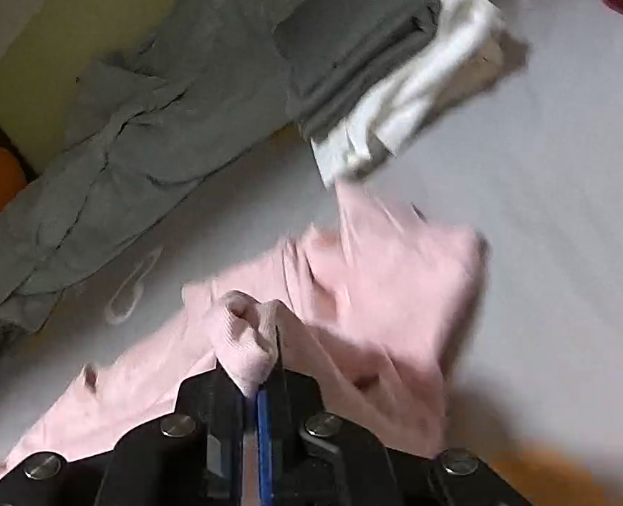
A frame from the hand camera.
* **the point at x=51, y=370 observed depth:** 54.5 centimeters
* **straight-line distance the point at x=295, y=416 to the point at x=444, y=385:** 13.6 centimeters
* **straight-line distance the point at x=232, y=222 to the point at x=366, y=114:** 21.9 centimeters
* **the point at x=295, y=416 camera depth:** 8.6 centimeters
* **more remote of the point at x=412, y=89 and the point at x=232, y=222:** the point at x=232, y=222
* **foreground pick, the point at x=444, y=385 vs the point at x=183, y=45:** the point at x=444, y=385
